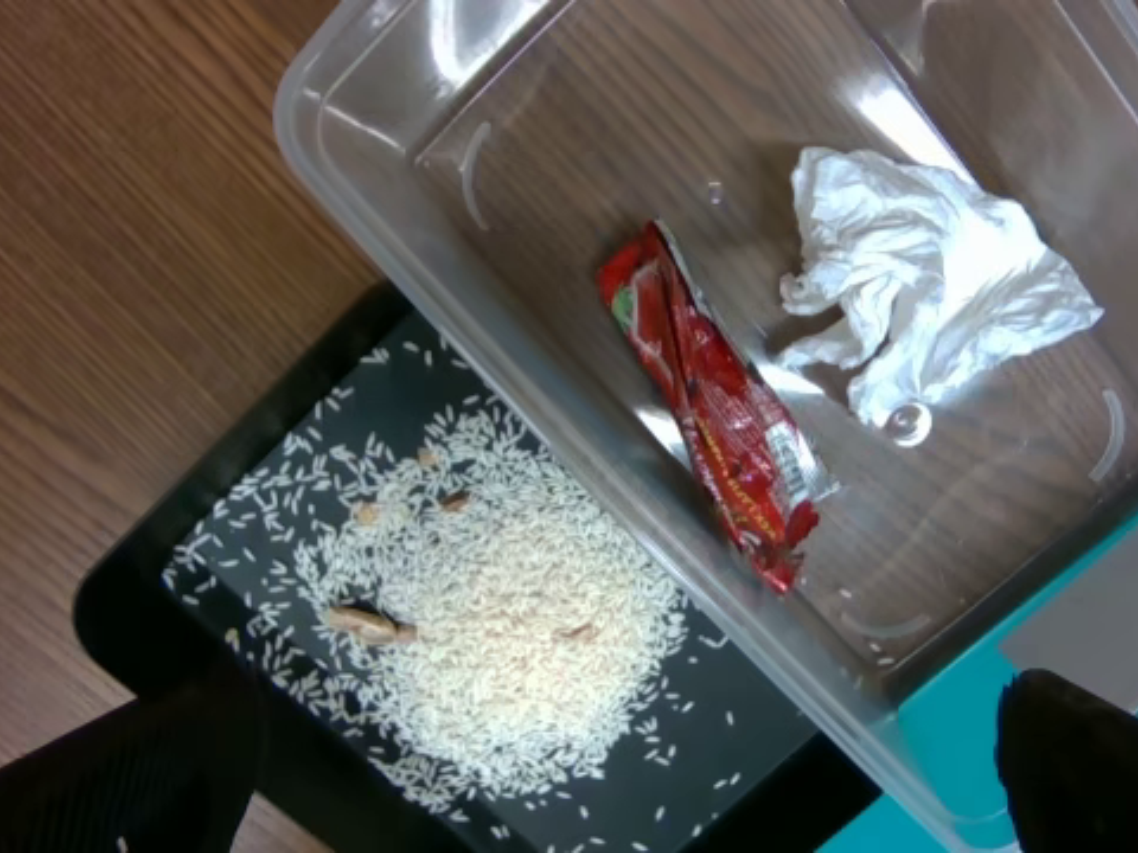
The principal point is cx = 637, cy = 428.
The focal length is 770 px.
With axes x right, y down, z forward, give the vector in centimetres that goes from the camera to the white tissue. [9.8, -5.0, 24.6]
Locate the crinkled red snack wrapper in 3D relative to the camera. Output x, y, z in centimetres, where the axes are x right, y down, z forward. [4.7, 1.7, 29.1]
